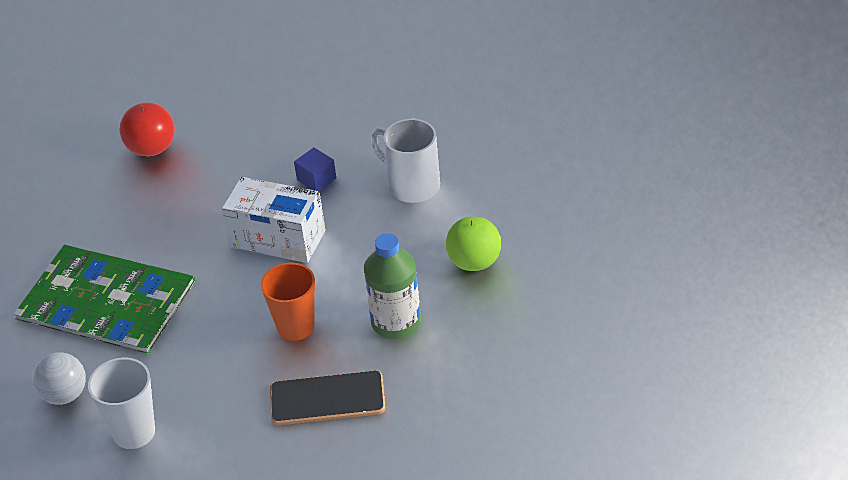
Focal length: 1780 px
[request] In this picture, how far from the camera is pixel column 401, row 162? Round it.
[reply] About 2.5 meters.
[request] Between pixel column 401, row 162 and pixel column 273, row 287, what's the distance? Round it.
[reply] That's roughly 0.3 meters.
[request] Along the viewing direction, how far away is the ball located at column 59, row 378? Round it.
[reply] The ball located at column 59, row 378 sits about 2.2 meters away.
